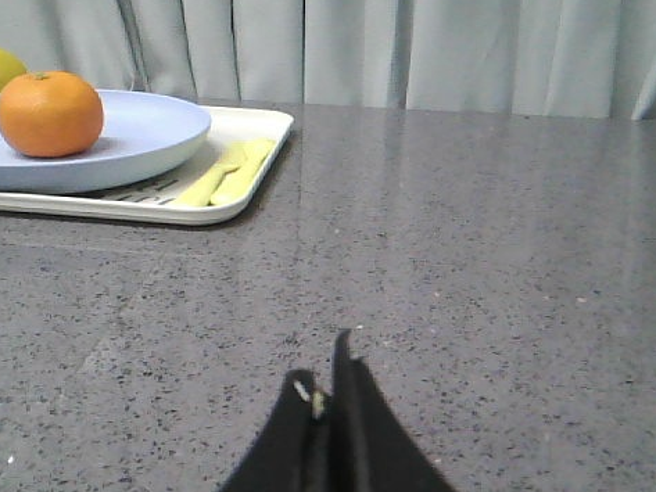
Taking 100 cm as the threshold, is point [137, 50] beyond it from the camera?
No.
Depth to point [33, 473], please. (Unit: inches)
Point [33, 473] appears at a camera distance of 9.0 in.
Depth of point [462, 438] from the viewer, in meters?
The range from the camera to point [462, 438] is 0.252 m.
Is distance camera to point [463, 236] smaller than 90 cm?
Yes.
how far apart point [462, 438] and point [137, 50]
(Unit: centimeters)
The 3D distance between point [462, 438] and point [137, 50] comes to 62.6 cm.
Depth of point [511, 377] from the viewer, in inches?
The camera is separated from point [511, 377] by 11.3 in.
